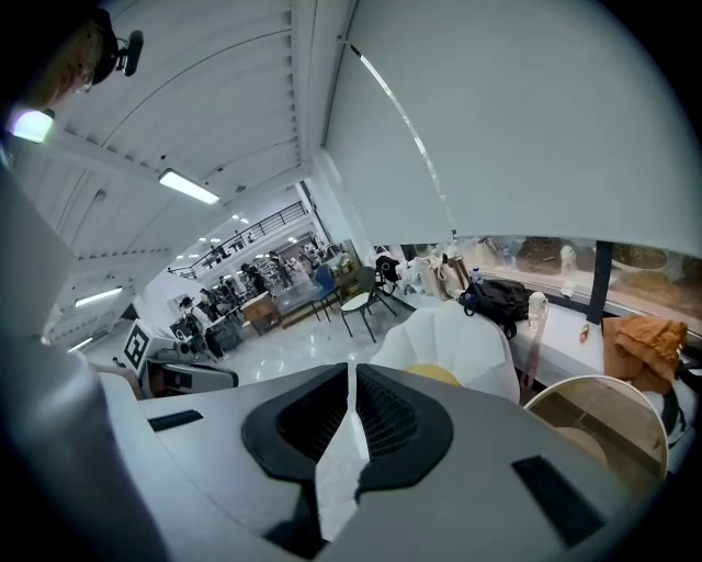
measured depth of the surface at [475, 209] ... 0.75 metres
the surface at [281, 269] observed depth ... 3.75 metres
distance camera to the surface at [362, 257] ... 2.81 metres
